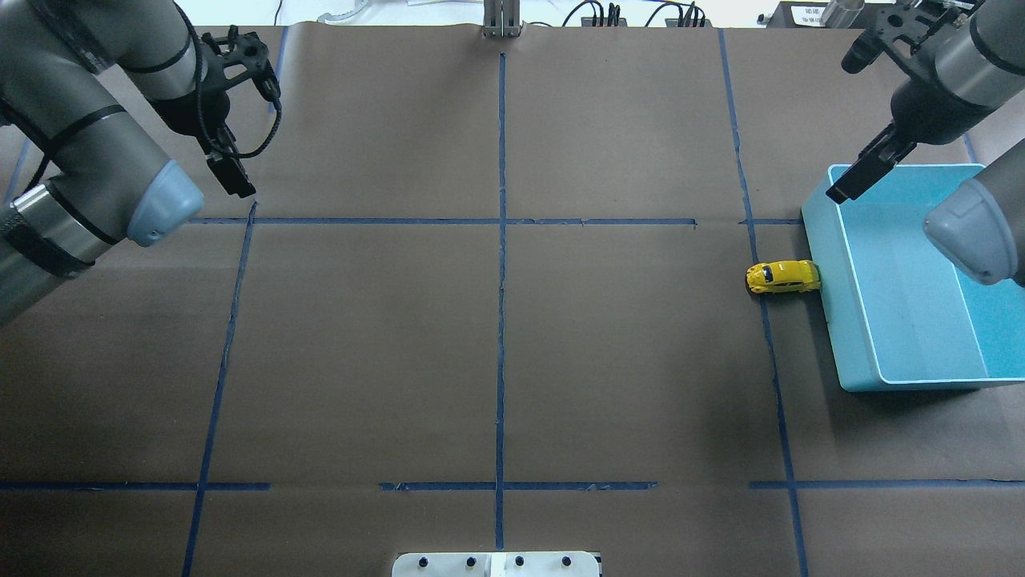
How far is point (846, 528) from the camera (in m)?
0.741
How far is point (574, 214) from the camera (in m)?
0.904
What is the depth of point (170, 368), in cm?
81.1
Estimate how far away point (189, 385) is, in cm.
79.8
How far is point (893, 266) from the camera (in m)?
0.865
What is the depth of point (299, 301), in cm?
84.9
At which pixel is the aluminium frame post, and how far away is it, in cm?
(501, 18), 99.3 cm
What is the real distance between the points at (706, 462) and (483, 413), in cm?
31.5
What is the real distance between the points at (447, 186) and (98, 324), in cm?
55.9
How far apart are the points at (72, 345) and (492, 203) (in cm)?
65.5
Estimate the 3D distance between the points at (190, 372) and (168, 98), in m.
0.405
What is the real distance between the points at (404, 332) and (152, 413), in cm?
36.6
